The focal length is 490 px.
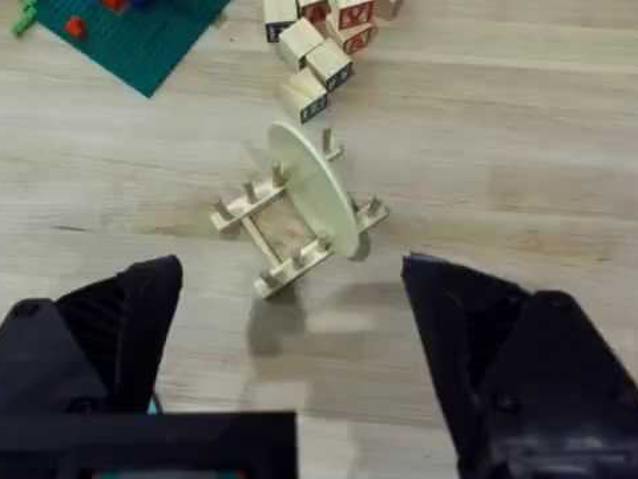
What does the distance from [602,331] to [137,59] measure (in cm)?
47.1

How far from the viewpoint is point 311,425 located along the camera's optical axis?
0.392 metres

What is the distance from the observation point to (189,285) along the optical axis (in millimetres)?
411

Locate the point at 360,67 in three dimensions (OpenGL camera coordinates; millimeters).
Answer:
(38, 160, -451)

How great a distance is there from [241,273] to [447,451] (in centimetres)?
21.7

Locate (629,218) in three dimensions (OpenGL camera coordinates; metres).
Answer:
(0.262, 0.018, -0.429)

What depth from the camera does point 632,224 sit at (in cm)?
42.8

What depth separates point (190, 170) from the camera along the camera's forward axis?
16.90 inches

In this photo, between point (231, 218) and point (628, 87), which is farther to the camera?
point (628, 87)

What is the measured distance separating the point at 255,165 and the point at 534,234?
9.73 inches

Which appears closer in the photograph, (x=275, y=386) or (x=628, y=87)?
(x=275, y=386)

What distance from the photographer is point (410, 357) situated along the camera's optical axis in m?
0.403

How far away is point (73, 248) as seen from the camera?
41.5 centimetres

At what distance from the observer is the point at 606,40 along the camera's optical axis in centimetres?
46.0

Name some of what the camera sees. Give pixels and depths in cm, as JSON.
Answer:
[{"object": "dish rack", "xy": [281, 237], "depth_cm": 41.9}]

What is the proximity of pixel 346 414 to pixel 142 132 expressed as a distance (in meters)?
0.303

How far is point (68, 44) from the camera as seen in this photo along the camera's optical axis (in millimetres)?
451

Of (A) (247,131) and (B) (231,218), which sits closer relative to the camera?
(B) (231,218)
